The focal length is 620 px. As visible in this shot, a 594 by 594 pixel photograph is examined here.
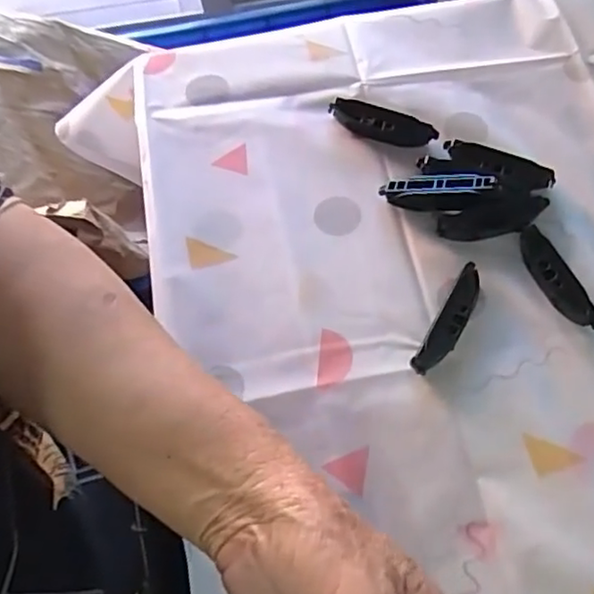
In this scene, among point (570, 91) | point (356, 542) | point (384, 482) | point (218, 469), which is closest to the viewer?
point (356, 542)

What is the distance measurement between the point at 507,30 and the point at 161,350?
0.381 metres

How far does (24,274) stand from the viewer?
0.312 metres

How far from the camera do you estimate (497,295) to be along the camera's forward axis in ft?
1.305

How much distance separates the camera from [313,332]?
397 millimetres

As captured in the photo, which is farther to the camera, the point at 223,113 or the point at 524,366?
the point at 223,113

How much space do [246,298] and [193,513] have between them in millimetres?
157

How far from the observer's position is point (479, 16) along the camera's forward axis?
49.0cm

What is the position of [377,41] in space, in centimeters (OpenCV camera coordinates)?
(6.6, -20.6, 48.4)

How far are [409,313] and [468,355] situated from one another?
1.87 inches

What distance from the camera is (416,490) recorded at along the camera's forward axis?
35.4cm

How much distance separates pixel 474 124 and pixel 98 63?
580mm

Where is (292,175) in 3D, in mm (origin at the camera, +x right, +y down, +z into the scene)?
(-1, -88, 447)

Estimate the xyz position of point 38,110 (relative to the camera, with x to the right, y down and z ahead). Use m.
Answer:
(-0.288, -0.216, 0.760)

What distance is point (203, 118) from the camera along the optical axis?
0.470 metres

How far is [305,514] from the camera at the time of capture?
0.253 metres

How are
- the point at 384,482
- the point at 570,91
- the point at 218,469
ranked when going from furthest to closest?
the point at 570,91
the point at 384,482
the point at 218,469

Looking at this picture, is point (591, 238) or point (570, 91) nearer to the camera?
point (591, 238)

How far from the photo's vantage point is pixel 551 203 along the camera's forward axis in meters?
0.411

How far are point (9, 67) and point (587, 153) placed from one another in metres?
0.645

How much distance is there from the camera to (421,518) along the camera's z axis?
34.9 centimetres

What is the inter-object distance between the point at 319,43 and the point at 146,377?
0.323 m

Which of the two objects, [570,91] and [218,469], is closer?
[218,469]
